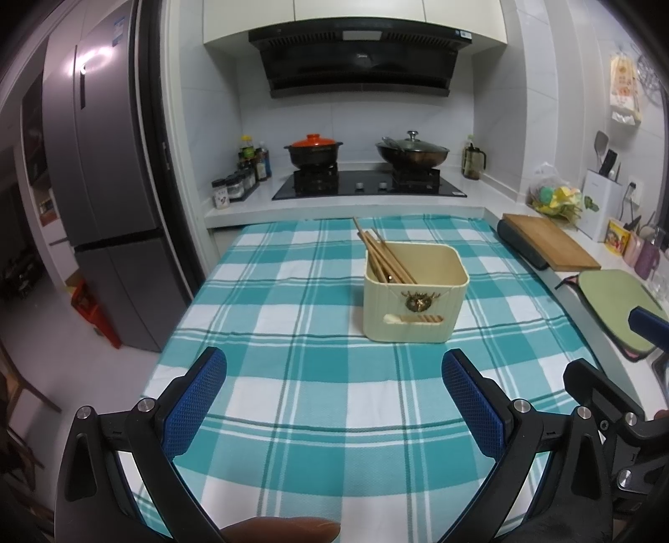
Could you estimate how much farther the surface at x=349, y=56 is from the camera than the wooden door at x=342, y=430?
Not in this picture.

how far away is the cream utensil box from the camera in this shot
35.0 centimetres.

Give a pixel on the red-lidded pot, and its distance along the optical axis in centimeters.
x=313, y=150, 92.8 centimetres

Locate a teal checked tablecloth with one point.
x=301, y=388

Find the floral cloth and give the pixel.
No floral cloth in this image.

